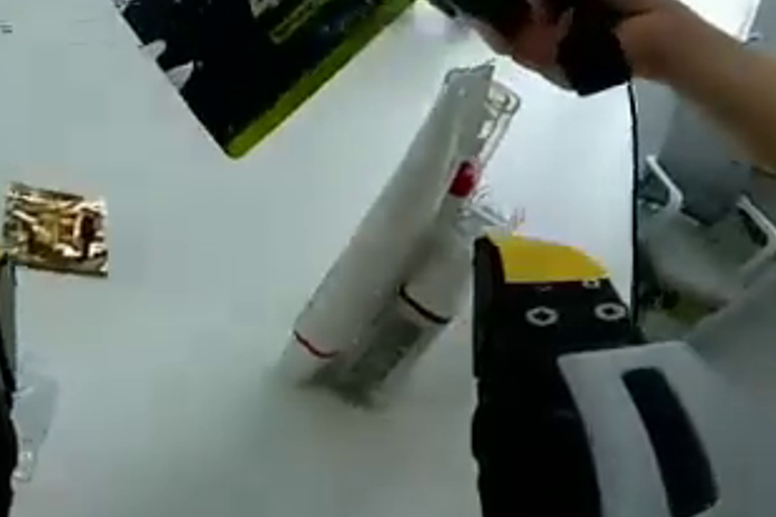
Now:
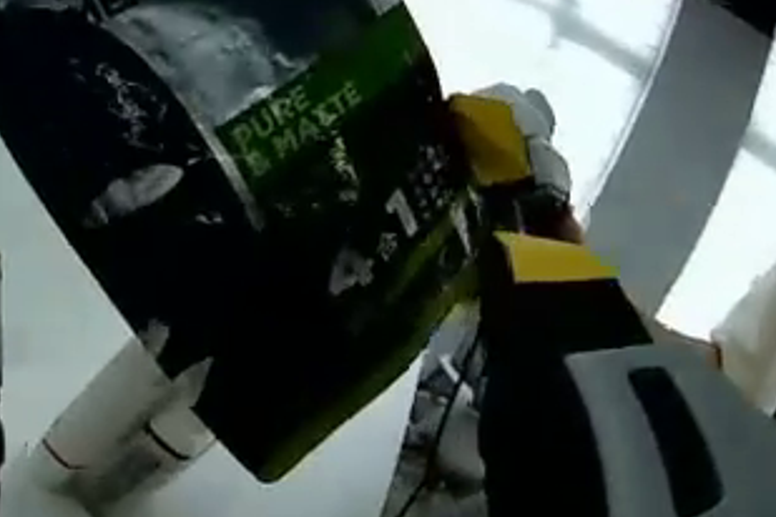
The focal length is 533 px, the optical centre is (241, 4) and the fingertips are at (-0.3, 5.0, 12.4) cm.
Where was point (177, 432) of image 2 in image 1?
[437, 294]
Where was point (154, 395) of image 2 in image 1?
[407, 256]
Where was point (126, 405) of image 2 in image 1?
[375, 275]
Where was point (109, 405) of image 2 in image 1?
[357, 279]
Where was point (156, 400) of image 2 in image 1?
[410, 261]
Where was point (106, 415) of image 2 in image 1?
[355, 291]
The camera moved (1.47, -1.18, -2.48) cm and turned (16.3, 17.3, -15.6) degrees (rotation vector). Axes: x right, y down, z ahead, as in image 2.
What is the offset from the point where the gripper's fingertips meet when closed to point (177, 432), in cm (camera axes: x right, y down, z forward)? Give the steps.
In image 1: (437, 294)
Lens distortion: too large to triangulate
Depth ~ 18.1 cm
Right of the camera ~ -2.9 cm
Down from the camera ~ 19.4 cm
From the fingertips = (right, down, depth) - fingertips = (-2.9, 19.4, 18.1) - (-0.3, 5.0, 12.4) = (-2.6, 14.4, 5.7) cm
Between the fingers? no
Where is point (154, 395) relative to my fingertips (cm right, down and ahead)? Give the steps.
In image 1: (407, 256)
Lens distortion: too large to triangulate
Depth ~ 19.0 cm
Right of the camera ~ -3.9 cm
Down from the camera ~ 17.7 cm
From the fingertips = (right, down, depth) - fingertips = (-3.9, 17.7, 19.0) - (-0.3, 5.0, 12.4) = (-3.6, 12.7, 6.6) cm
Between the fingers? no
